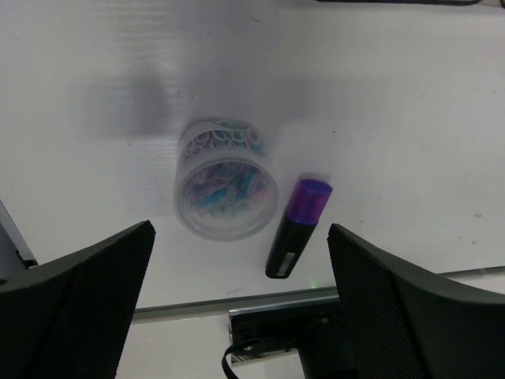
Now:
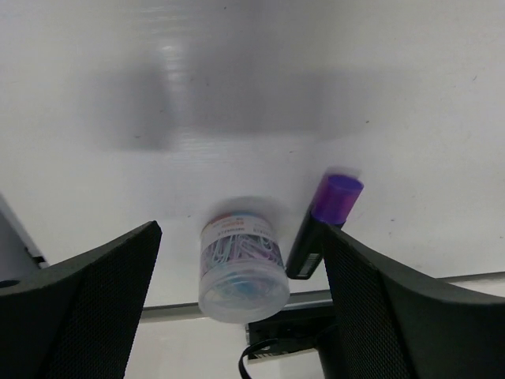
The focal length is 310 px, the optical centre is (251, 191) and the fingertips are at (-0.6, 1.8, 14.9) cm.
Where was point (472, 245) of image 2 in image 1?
[437, 247]
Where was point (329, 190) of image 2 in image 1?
[302, 193]
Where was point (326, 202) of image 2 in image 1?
[300, 204]
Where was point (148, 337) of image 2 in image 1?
[136, 340]
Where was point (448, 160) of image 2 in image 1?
[408, 167]
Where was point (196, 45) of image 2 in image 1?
[185, 58]
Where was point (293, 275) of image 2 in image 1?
[273, 275]
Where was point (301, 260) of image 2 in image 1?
[280, 259]
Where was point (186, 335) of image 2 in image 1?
[172, 337]
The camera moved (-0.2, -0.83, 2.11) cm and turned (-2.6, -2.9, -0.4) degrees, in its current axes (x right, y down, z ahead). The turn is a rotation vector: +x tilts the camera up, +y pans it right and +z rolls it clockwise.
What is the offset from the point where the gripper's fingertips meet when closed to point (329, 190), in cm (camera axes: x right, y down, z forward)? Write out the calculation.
Same point in image 1: (302, 193)
Lens distortion: small, but the parallax is too slight for a reliable depth
Depth ≈ 20.3 cm
Right of the camera = (x − centre x) × depth ÷ focal length = (329 − 251) × 20.3 ÷ 310 = 5.1 cm
Down from the camera = (y − centre y) × depth ÷ focal length = (190 − 191) × 20.3 ÷ 310 = -0.1 cm
From the fingertips = (right, down, depth) − fingertips = (5.1, -0.1, 20.3) − (-0.6, 1.8, 14.9) = (5.7, -1.9, 5.4) cm
Between the fingers? no
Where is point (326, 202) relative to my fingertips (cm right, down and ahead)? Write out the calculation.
Same point in image 1: (300, 204)
Lens distortion: small
Without the rotation = (300, 204) rotated by (2.6, 2.9, 0.4) degrees = (316, 190)
Disparity in y = 190 − 202 = -12 px
Pixels from centre = 190 − 191 = -1 px
Depth = (focal length × move down − pixels from centre × move ahead) ÷ disparity = (310 × (-0.83) − (-1) × 2.11) ÷ (-12) = (-257.3 − (-2.11)) ÷ (-12) = -255.19 ÷ (-12) = 21.3 cm
Right of the camera = (x − centre x) × depth ÷ focal length = (326 − 251) × 21.3 ÷ 310 = 5.2 cm
Down from the camera = (y − centre y) × depth ÷ focal length = (202 − 191) × 21.3 ÷ 310 = 0.8 cm
From the fingertips = (right, down, depth) − fingertips = (5.2, 0.8, 21.3) − (-0.6, 1.8, 14.9) = (5.8, -1.0, 6.4) cm
Between the fingers? no
